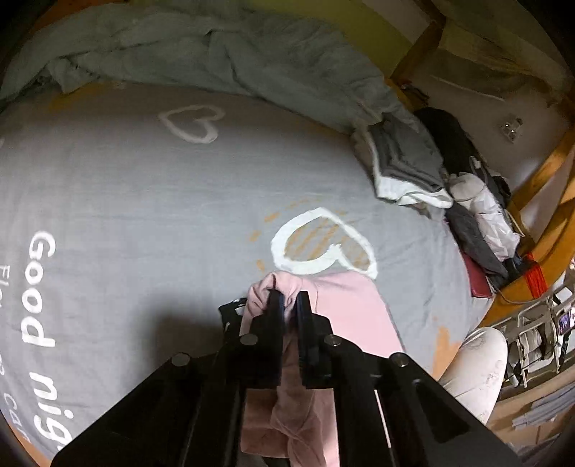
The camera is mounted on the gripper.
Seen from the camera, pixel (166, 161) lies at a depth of 8.4 inches.
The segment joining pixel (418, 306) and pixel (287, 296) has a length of 9.9 inches.
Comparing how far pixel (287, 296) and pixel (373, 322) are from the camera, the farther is pixel (373, 322).
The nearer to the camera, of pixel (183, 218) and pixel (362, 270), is pixel (183, 218).
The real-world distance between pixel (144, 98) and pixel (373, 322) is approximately 18.4 inches.
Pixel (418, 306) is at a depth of 10.6 inches.
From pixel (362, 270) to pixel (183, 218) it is 8.0 inches.
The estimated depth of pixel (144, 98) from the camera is 10.8 inches.
